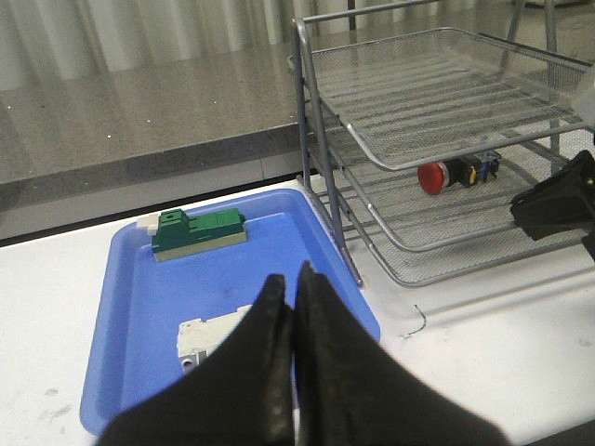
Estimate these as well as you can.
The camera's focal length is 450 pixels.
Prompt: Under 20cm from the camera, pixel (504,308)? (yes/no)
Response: No

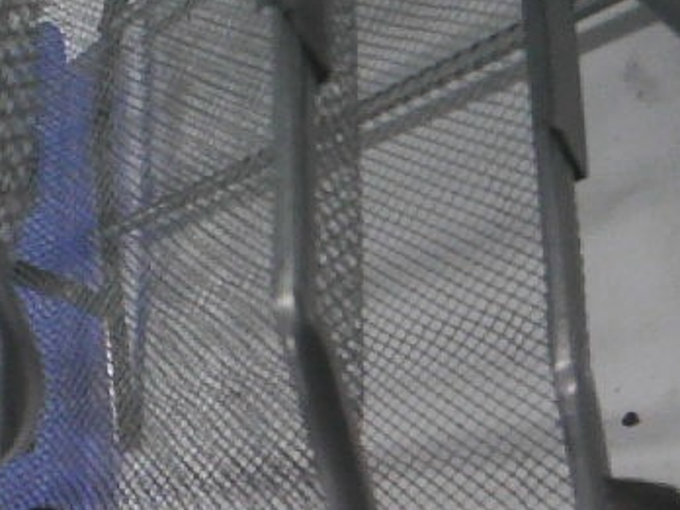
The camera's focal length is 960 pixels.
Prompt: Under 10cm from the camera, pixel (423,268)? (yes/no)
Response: No

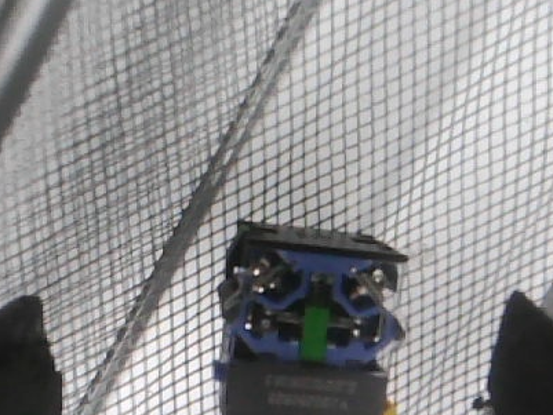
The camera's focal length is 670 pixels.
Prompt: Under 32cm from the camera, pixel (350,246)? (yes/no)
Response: Yes

